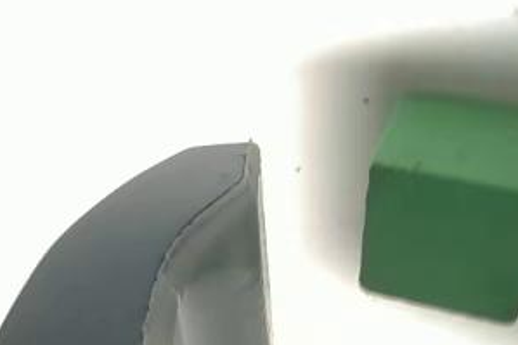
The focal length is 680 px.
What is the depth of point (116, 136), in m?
0.23
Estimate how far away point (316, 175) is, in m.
0.21
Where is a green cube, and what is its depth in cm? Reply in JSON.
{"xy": [459, 193], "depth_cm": 15.2}
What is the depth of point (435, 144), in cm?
16.2
